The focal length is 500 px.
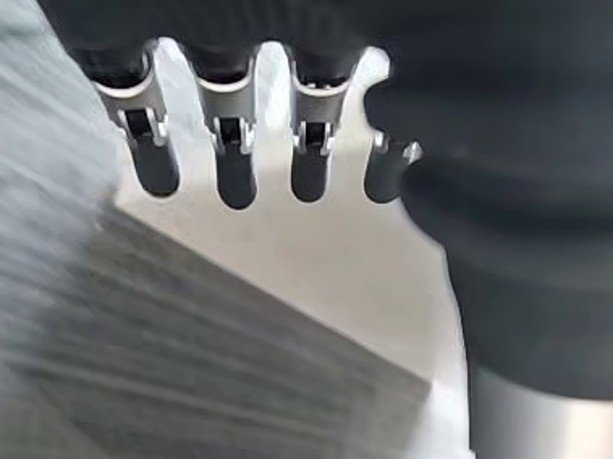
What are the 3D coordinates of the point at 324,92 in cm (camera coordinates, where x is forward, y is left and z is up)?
(12.6, -0.4, 3.2)

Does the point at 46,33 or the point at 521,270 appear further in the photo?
the point at 46,33

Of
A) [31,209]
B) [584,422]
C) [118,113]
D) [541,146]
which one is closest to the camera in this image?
[541,146]

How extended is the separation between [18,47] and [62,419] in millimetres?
502

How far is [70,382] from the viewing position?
2.243 ft

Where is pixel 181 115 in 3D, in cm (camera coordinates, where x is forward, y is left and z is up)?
(88.2, 21.1, 18.9)

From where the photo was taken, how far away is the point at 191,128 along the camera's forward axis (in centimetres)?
89.3

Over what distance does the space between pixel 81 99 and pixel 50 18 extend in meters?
0.751

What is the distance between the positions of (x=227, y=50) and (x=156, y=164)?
0.139 metres

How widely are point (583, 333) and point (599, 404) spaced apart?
0.026 metres

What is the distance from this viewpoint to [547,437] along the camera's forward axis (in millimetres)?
101

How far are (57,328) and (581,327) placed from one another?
73.7 centimetres

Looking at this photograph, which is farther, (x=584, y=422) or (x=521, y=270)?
(x=584, y=422)

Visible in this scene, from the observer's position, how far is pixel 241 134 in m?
0.181

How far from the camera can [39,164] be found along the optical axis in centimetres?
69.6

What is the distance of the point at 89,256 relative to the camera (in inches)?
28.80

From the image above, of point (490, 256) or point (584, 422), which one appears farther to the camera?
point (584, 422)

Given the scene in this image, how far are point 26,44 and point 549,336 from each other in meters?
0.798

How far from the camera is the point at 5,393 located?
62.3 centimetres

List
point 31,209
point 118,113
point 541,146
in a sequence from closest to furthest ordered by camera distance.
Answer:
1. point 541,146
2. point 118,113
3. point 31,209

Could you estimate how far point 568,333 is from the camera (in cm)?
6.7

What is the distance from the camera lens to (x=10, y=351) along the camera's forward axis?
2.083ft

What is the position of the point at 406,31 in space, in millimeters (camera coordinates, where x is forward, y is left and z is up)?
(53, -10, 20)
